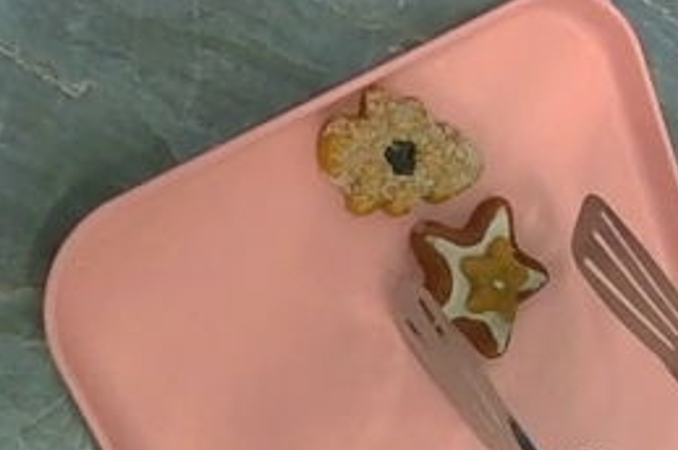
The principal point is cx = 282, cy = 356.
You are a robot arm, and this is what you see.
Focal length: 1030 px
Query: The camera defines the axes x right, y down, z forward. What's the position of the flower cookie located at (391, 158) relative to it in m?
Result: (0.033, -0.061, 0.316)
